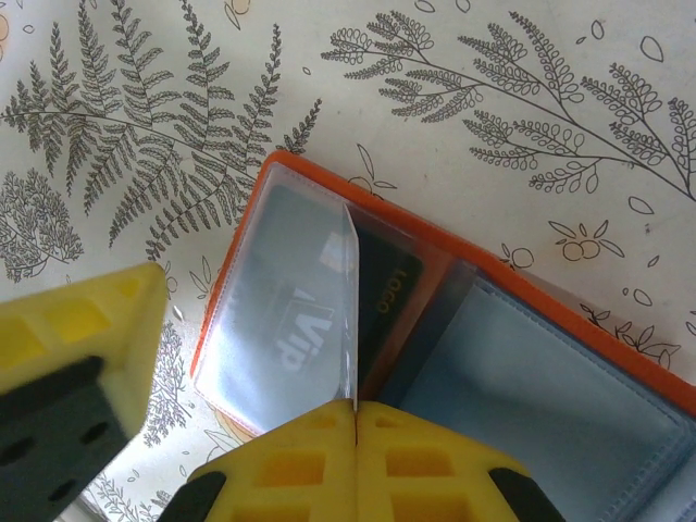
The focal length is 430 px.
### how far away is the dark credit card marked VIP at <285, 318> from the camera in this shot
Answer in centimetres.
About 14.4 cm.

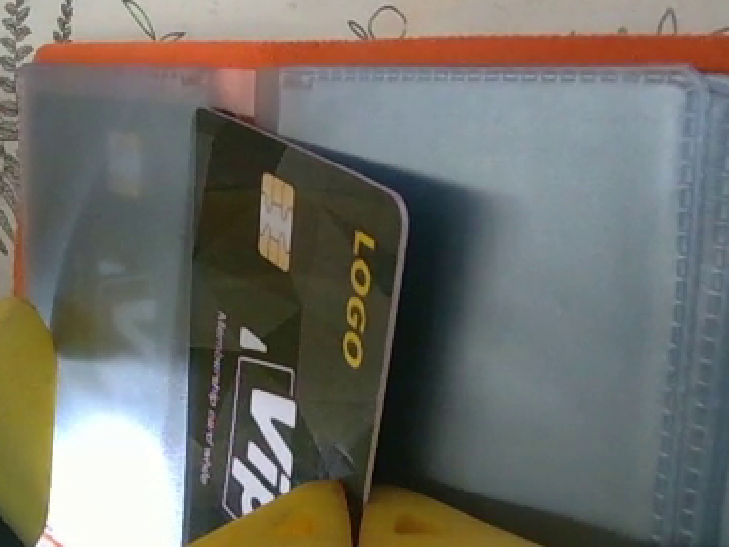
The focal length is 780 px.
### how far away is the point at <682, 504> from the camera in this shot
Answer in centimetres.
About 7.5 cm.

